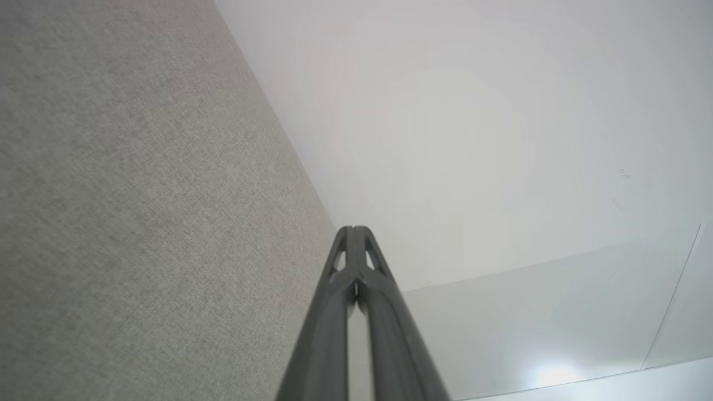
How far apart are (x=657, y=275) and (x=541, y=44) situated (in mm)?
651

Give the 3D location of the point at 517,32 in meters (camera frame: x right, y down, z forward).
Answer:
(0.254, -0.244, 0.418)

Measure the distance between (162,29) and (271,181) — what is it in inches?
6.60

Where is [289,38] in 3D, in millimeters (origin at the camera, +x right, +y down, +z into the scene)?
(-112, -259, 468)

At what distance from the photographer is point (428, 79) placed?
1.570ft

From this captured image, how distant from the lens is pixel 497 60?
0.44 metres

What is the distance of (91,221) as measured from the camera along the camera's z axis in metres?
0.14

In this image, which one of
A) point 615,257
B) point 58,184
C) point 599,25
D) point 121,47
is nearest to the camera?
point 58,184

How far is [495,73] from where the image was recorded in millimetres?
454

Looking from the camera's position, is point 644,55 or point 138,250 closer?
point 138,250

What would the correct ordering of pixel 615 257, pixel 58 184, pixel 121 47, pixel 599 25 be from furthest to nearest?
pixel 615 257 > pixel 599 25 > pixel 121 47 > pixel 58 184

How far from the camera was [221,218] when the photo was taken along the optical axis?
8.69 inches

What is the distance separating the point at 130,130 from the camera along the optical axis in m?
0.17

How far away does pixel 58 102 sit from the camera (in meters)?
0.14

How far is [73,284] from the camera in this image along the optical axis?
0.12 m

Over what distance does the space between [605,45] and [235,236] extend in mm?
592

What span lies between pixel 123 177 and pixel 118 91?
5.9 cm

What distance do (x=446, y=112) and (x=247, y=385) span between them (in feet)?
1.60

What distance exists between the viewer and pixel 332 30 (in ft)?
1.49

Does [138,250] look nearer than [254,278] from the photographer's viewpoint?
Yes

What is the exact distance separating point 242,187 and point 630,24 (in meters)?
0.60

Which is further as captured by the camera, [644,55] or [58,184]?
[644,55]

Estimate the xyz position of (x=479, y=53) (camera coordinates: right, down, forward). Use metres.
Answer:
(0.205, -0.222, 0.443)
